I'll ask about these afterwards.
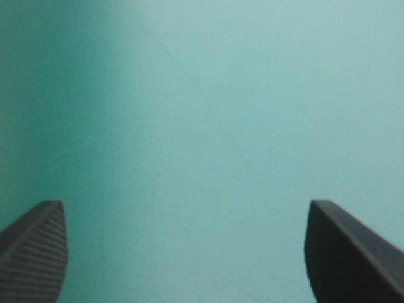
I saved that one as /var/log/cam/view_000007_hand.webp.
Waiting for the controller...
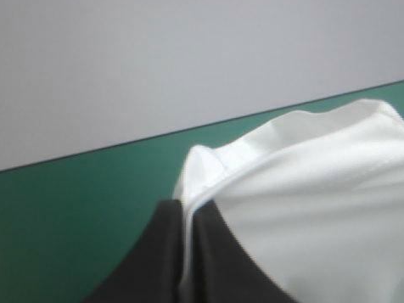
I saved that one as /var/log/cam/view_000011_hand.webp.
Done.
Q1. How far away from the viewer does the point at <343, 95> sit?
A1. That's 15.9 inches.

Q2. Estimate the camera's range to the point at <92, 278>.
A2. Roughly 12.2 inches.

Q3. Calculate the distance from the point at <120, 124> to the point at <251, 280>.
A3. I'd say 12.4 inches.

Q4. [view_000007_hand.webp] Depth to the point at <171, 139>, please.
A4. The point at <171, 139> sits about 16.5 inches away.

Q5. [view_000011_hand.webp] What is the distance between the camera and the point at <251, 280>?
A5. About 3.1 inches from the camera.

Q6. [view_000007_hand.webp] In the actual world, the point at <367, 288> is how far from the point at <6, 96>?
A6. I'd say 15.9 inches.

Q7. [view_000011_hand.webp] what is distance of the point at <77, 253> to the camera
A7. The depth is 12.5 inches.

